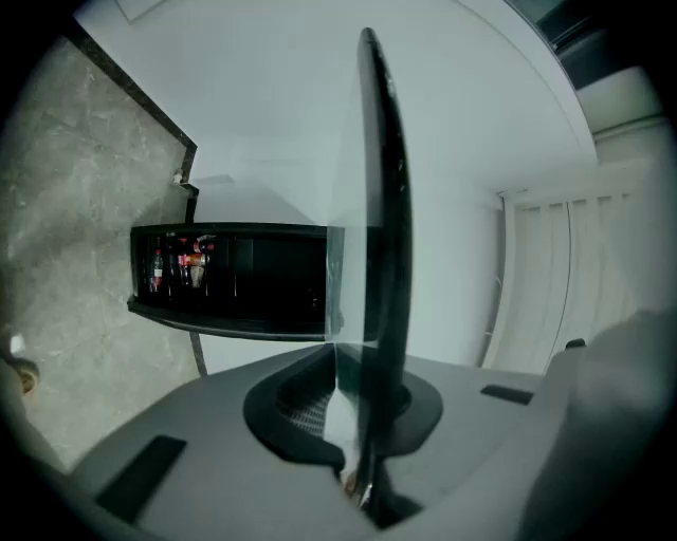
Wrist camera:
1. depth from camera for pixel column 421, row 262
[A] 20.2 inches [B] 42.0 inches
[B]
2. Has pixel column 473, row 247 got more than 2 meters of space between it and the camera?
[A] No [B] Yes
[A]
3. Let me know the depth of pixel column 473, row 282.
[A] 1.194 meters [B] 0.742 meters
[A]
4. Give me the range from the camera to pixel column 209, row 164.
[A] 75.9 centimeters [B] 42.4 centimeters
[A]
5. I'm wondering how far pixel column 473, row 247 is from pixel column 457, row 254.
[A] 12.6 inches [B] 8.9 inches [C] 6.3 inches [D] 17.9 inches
[B]
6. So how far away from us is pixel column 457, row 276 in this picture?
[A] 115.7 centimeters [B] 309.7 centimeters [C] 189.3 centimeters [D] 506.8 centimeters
[A]
